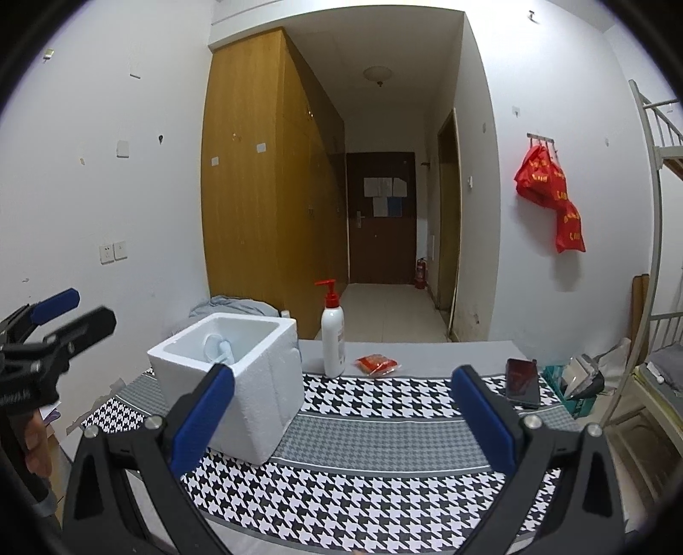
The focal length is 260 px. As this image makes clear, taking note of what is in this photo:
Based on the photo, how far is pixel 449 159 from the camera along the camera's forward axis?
7.859ft

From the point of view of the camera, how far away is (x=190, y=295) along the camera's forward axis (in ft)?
5.008

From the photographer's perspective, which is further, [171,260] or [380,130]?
[380,130]

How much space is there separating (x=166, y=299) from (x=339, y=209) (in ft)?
8.396

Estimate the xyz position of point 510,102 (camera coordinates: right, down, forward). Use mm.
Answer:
(953, -1064, 956)

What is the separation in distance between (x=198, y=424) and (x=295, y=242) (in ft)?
6.047

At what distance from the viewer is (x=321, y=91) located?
2.195m

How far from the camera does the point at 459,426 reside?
0.356 meters

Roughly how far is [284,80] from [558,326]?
2452 millimetres

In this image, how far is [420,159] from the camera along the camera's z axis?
11.403 feet

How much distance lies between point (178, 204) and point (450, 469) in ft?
5.795

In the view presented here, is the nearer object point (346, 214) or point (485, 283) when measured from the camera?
point (485, 283)

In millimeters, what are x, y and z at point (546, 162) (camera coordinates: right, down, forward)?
(1078, -673, 936)

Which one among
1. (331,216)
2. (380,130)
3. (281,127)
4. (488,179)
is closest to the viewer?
(488,179)

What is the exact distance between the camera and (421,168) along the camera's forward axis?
351.7 cm

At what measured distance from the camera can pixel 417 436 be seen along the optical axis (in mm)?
350

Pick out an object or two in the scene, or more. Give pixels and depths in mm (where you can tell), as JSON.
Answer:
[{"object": "cloth", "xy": [363, 461], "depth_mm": 313}, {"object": "dark phone", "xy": [521, 381], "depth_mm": 422}, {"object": "box", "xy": [239, 384]}]

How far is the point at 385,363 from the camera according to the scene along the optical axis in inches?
20.69
